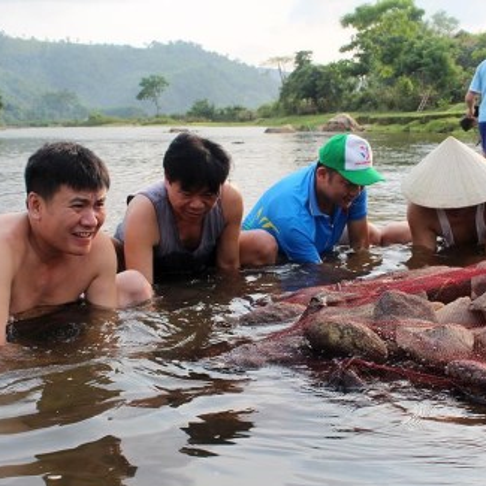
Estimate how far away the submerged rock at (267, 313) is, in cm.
404.7
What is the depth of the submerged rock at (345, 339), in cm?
327.3
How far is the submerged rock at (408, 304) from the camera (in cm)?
360.0
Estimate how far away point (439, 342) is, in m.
3.199
